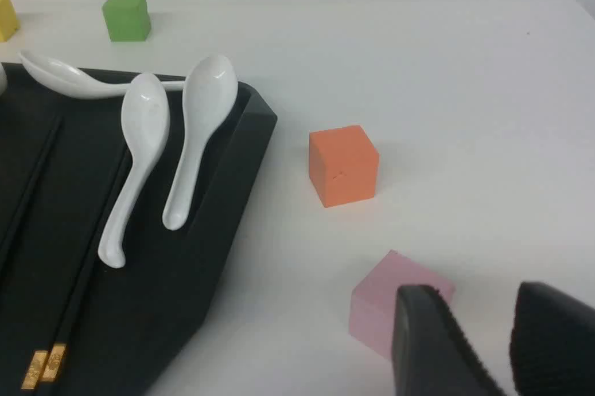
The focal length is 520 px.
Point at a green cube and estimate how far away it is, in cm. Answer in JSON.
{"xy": [125, 5], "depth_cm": 51.9}
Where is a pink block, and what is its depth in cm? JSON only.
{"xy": [396, 271], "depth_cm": 24.1}
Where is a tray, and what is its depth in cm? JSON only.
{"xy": [123, 314], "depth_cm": 27.3}
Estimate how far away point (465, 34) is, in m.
0.483
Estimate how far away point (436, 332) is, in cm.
9.2
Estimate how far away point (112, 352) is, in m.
0.257
